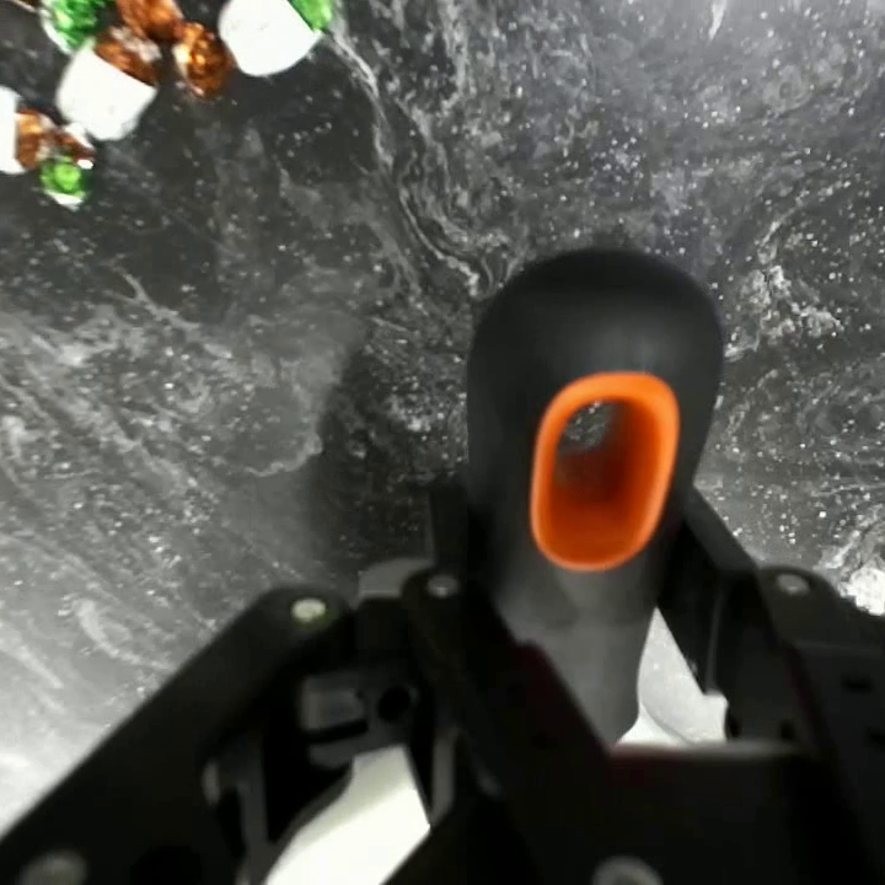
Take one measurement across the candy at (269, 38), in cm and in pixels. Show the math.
Real size ~ 2.3 cm
Opposite edges: (223, 38), (320, 38)
Size in the image = 320 - 223 = 97 px
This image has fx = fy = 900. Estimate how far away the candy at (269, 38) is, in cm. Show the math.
Distance = focal length * real size / size in the image = 900 * 2.3 / 97 = 21.3 cm
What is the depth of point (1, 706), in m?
0.384
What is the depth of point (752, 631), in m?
0.125
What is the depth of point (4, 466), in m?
0.310
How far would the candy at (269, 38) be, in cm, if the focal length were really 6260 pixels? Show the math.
Distance = focal length * real size / size in the image = 6260 * 2.3 / 97 = 148.4 cm
